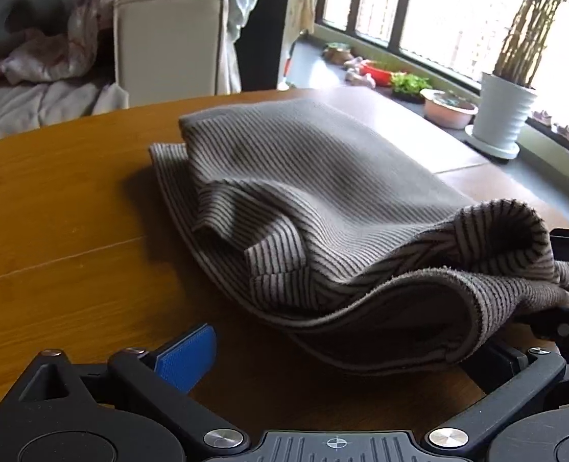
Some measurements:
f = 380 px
viewer distance to point (78, 194) = 29.6 centimetres
the striped sweater at (335, 208) camera distance = 24.7 centimetres
straight-line distance the striped sweater at (335, 208) to point (83, 57) = 79.4 centimetres
sensor-to-wooden table at (53, 224) distance = 26.3 centimetres
the chair at (166, 36) depth estimate = 71.6 centimetres
point (560, 164) camera distance = 164.7 centimetres
